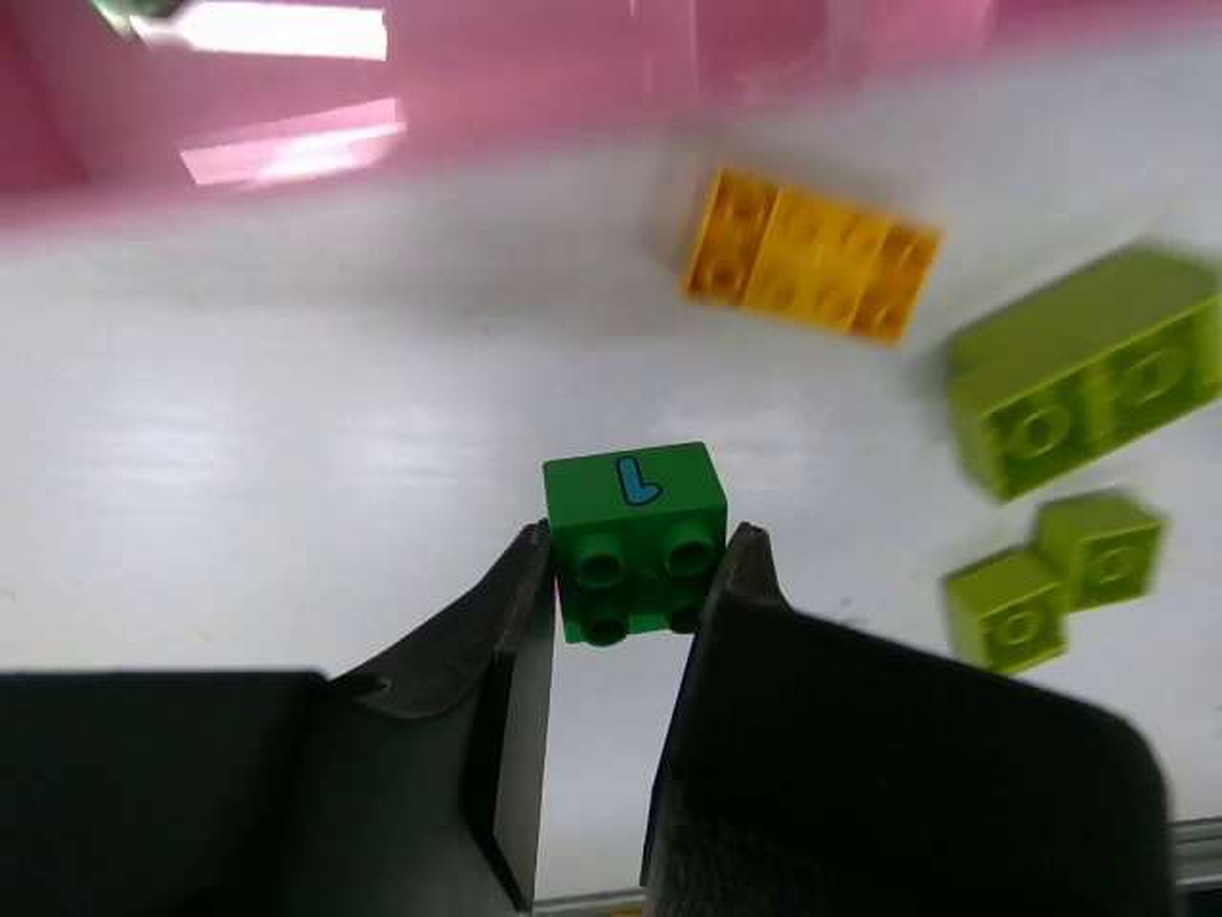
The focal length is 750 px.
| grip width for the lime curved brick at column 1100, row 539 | 3.7 cm |
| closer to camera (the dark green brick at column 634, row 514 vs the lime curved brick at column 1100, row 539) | the dark green brick |
